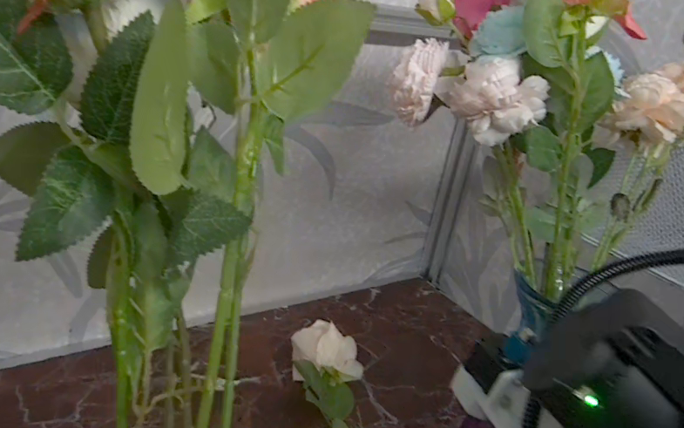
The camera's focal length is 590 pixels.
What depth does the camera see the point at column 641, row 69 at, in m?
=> It's about 0.794 meters away.
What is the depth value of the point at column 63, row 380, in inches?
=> Around 23.7 inches.
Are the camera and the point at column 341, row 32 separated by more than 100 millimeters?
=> yes
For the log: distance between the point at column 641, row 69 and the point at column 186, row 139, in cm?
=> They're about 72.8 centimeters apart.
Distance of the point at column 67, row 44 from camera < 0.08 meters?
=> no
